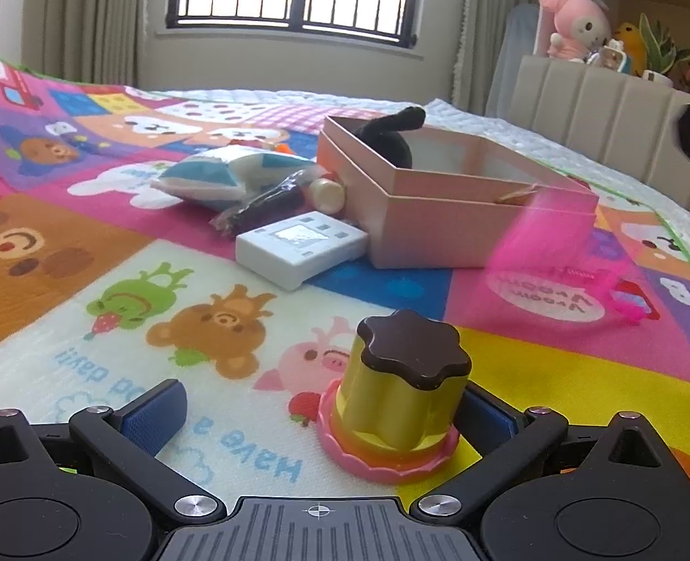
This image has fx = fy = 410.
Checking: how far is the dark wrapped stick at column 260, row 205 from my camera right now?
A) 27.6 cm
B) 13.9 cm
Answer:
A
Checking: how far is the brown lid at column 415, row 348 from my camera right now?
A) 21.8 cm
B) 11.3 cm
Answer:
B
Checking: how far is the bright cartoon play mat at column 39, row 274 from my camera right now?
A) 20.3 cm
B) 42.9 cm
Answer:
A
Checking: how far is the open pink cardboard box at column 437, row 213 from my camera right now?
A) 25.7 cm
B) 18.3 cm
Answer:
A
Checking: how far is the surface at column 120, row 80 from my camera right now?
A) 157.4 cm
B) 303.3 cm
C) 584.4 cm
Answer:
A
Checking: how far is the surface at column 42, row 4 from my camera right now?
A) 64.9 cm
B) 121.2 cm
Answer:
B
